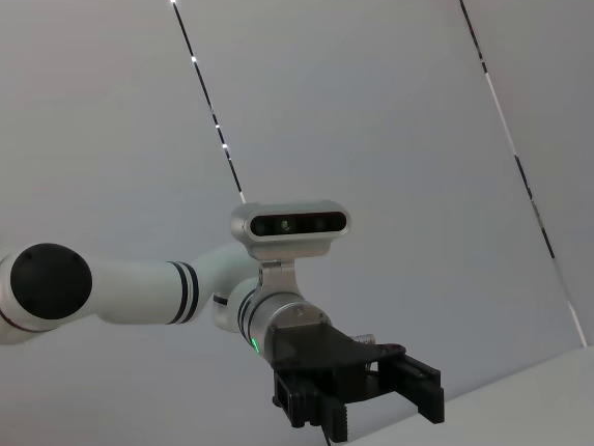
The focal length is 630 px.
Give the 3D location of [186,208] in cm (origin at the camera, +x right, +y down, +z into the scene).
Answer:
(-15.3, -1.9, 86.7)

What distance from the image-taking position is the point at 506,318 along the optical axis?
36.08 inches

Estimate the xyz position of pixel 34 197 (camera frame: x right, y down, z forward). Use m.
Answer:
(-0.345, -0.033, 0.838)

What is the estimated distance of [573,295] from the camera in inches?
35.99

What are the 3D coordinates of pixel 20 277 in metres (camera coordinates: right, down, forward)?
(-0.198, 0.039, 0.456)

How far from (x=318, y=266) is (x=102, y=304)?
44.0cm

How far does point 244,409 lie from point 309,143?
384 mm

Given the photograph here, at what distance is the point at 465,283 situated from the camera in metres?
0.914

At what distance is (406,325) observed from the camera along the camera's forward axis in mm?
903

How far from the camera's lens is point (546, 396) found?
0.779m

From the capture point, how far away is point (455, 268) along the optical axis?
2.997 ft

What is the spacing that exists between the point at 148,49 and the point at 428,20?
400mm

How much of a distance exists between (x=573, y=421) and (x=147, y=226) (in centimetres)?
57.3

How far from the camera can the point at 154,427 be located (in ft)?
2.809

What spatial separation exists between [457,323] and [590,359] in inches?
7.07

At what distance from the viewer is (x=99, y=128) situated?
855mm

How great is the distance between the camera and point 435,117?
916 mm

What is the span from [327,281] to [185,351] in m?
0.219
